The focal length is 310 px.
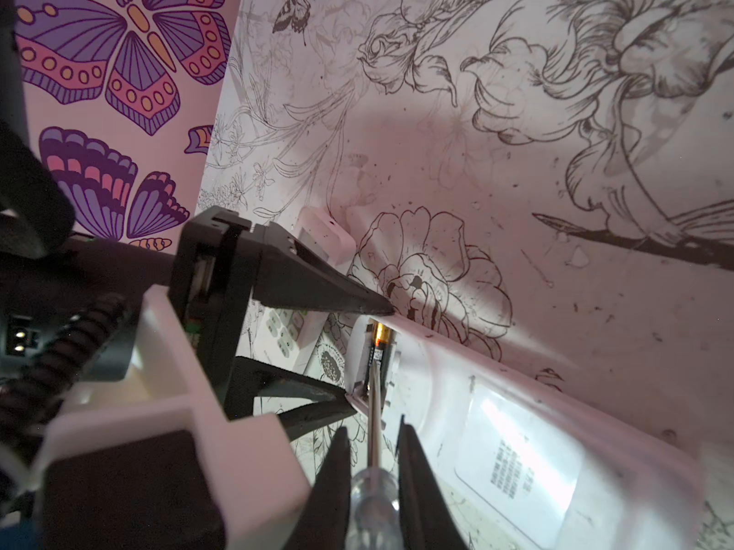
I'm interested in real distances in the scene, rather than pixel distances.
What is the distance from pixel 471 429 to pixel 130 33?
496mm

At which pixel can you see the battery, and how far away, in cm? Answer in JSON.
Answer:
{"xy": [381, 347], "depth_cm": 16.8}

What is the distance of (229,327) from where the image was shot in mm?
123

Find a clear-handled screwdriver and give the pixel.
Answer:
(372, 500)

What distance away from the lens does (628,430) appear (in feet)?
0.316

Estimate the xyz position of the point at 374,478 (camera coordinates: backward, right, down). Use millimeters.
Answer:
(-73, 2, 44)

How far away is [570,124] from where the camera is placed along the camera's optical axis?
0.119 meters

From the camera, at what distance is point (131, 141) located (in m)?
0.403

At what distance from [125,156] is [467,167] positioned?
0.456 m

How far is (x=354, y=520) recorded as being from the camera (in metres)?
0.063

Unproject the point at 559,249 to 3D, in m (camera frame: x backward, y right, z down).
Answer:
(-0.122, 0.077, -0.010)

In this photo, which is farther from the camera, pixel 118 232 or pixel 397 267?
pixel 118 232

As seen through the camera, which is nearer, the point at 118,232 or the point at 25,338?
the point at 25,338

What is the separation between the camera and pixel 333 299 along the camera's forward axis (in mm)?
142

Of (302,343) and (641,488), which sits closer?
(641,488)

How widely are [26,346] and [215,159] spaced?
31.8 centimetres

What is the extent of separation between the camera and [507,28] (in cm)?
13.7

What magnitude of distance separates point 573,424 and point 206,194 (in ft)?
1.406

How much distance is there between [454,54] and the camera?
6.09 inches
